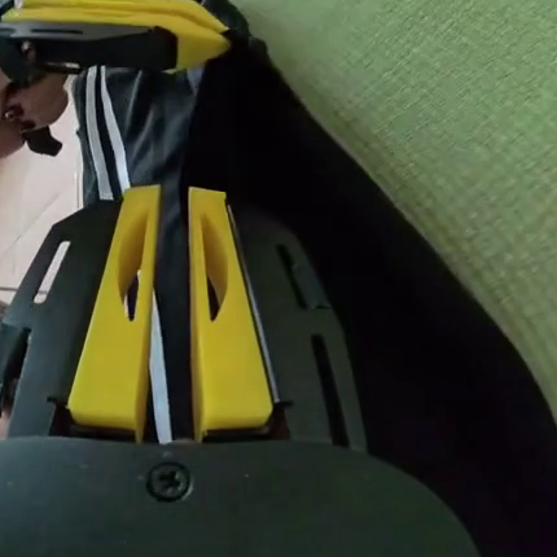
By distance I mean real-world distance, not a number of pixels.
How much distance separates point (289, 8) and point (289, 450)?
37.2 centimetres

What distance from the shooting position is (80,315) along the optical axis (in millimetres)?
71

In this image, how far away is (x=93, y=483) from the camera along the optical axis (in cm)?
4.6

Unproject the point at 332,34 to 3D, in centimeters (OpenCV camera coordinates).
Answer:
(5.6, -19.6, 26.3)

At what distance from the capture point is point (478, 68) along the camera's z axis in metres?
0.198

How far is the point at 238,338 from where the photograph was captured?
0.257 feet

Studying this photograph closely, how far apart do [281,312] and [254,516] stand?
0.045 meters

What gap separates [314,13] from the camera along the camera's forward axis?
10.98 inches

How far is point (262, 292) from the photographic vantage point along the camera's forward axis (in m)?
0.088

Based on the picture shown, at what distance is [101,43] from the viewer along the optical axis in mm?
123

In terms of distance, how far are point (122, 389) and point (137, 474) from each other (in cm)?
1.9

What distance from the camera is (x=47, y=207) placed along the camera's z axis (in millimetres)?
1605

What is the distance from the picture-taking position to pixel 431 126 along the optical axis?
0.208 metres

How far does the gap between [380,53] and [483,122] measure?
0.317 feet

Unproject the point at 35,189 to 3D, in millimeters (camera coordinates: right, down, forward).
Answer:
(-1407, -483, 1755)

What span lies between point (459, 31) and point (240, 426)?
27.5 centimetres

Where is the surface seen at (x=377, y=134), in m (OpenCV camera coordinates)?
(0.068, -0.089, 0.225)
